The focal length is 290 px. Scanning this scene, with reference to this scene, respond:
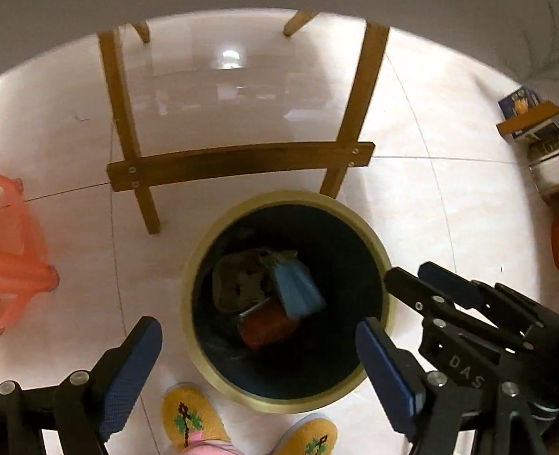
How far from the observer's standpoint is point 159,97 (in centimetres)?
54.9

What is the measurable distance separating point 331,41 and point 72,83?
0.717 m

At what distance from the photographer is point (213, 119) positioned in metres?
0.572

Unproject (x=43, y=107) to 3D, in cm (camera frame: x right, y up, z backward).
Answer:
(-57.5, 31.1, -47.5)

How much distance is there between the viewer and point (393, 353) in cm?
8.7

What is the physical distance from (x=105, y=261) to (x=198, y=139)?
30.8 centimetres

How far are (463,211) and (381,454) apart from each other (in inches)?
27.20

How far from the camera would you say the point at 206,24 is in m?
0.610

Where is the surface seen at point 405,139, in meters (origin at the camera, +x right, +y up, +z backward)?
(0.330, 0.230, -0.666)

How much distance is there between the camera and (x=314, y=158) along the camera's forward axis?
1.245ft

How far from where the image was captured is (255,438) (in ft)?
1.553

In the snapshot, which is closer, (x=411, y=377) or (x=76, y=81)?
(x=411, y=377)

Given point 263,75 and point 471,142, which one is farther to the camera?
point 471,142

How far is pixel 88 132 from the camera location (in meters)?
0.497

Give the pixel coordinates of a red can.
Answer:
(268, 329)

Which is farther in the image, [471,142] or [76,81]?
[471,142]

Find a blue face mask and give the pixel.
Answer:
[298,287]

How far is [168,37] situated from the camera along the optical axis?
22.81 inches

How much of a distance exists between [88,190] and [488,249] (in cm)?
105.7
